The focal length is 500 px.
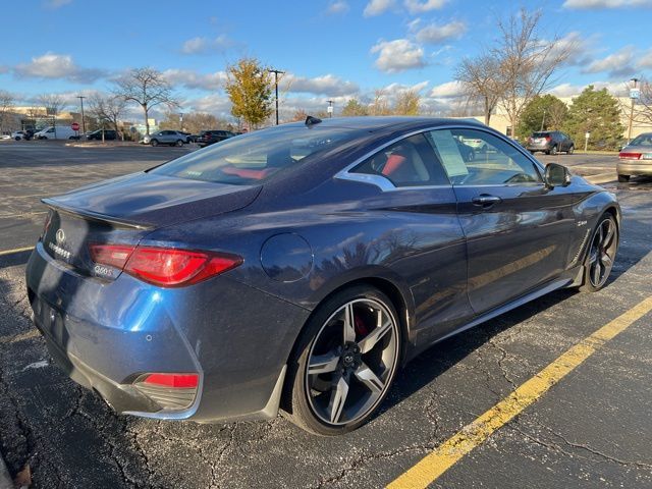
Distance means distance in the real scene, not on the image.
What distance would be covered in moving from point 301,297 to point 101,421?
4.37 ft

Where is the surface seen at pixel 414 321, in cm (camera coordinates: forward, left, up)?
(265, -47, -41)

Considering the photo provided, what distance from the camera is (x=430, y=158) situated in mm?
2961

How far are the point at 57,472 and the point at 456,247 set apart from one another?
7.36 feet

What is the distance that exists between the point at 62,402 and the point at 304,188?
1774mm

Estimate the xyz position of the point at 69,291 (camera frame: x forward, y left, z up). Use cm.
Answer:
(213, 110, -20)

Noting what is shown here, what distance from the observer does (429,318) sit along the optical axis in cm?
275

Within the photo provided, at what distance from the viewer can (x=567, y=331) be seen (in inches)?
147

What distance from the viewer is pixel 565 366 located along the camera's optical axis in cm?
320

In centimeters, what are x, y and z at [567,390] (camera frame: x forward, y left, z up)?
(290, -141, -85)

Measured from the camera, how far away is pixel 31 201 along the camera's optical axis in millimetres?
9500

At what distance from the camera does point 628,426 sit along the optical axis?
2.57 m

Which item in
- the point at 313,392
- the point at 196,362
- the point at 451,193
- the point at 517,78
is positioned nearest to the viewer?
the point at 196,362

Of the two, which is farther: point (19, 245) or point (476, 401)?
point (19, 245)

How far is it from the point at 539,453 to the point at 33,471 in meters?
2.30

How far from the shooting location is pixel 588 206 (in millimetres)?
4164

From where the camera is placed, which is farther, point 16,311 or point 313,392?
point 16,311

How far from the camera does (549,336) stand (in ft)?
12.0

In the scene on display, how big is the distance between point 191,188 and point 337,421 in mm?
1338

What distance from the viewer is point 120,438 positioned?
2424mm

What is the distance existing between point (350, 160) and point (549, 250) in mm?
1951

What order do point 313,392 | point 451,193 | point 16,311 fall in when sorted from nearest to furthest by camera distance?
point 313,392, point 451,193, point 16,311

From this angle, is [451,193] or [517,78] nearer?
[451,193]
